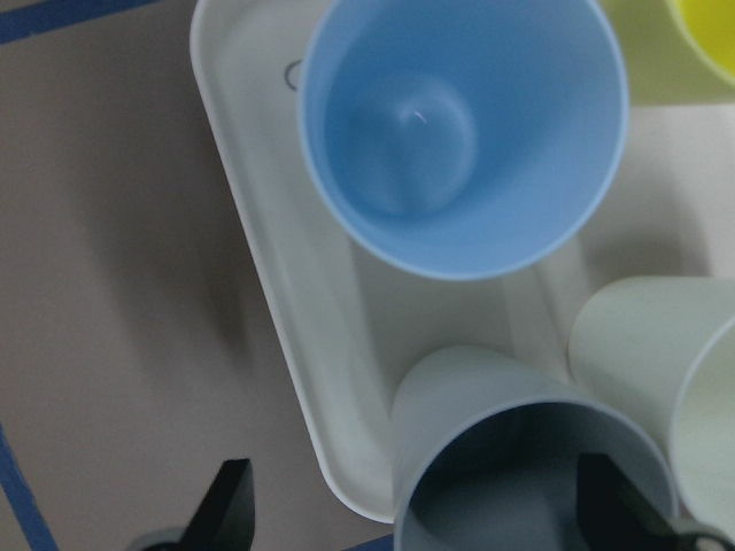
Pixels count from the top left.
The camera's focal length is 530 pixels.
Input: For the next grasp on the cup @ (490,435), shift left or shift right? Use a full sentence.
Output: Compared with the jaws, the cup @ (490,435) is off to the right.
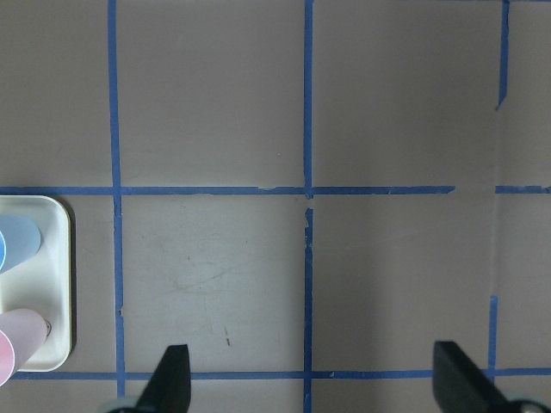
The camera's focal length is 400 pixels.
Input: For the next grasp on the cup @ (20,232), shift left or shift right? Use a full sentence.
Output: Compared with the jaws, the cup @ (20,232) is off to the left.
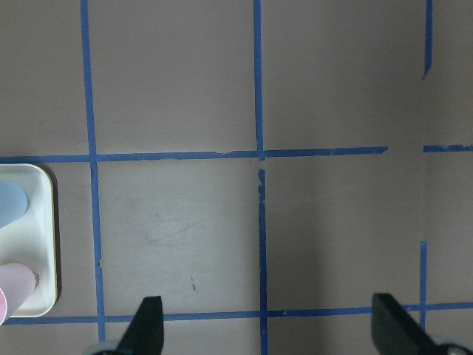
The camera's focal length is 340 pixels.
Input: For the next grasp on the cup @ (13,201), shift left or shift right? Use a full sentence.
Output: Compared with the jaws, the cup @ (13,201) is off to the left.
